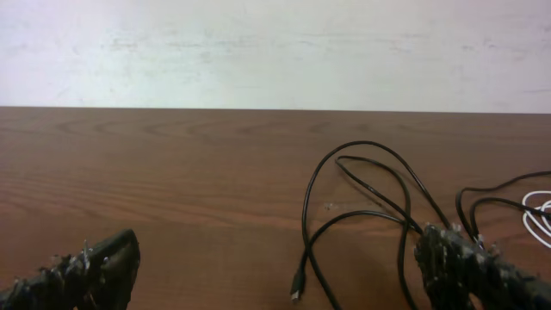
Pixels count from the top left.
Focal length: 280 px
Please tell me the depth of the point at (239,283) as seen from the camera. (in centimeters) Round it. Approx. 26 cm
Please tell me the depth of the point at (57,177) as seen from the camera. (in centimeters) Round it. Approx. 42 cm
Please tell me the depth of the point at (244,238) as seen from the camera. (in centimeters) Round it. Approx. 31 cm
